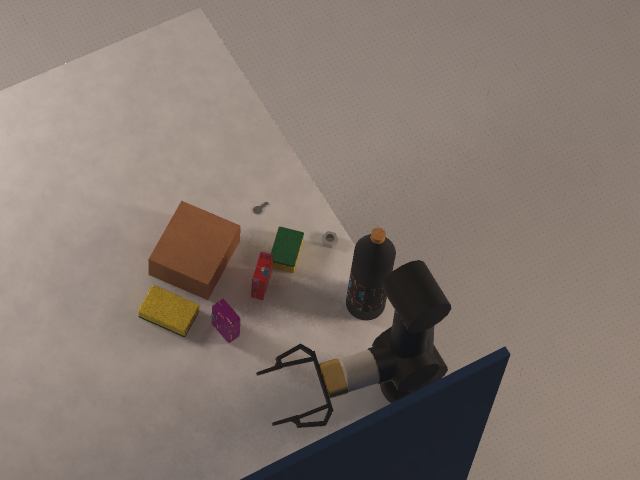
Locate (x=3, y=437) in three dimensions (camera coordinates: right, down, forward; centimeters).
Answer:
(-66.4, 41.5, 401.0)

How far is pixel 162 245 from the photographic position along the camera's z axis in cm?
417.4

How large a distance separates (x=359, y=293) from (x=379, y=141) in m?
1.195

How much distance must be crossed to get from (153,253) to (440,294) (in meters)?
0.758

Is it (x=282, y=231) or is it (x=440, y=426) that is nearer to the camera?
(x=440, y=426)

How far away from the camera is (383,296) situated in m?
4.126

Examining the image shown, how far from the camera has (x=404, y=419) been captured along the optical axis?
3730 millimetres

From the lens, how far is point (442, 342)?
194.65 inches

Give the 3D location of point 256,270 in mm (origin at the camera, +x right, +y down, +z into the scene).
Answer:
(-138, 66, 4144)

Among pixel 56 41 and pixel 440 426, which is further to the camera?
pixel 56 41

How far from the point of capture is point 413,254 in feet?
16.618

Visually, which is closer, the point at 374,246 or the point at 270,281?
the point at 374,246

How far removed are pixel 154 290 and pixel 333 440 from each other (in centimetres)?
71.7

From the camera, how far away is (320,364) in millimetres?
3814

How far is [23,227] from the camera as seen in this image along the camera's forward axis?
4.257 m

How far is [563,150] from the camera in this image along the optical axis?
5.255m

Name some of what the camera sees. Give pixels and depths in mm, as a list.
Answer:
- sponge [168,311]: 4147 mm

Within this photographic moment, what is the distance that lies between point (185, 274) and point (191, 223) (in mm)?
128
